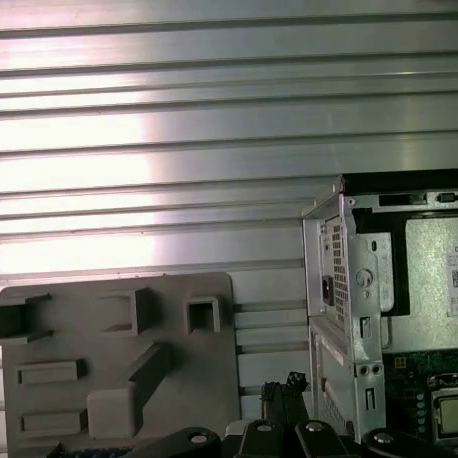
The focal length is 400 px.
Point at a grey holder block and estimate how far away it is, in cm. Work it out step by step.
Pixel: (12, 327)
Opposite edges: (17, 297), (22, 344)
Span in pixels = √((22 − 17)² + (344 − 297)²) = 47 px
Physical span ≈ 4.1 cm
Distance = focal length × physical span / span in pixels = 400 × 4.1 / 47 = 34.9 cm
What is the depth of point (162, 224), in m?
0.382
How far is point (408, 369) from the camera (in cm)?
36.3
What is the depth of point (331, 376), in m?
0.276
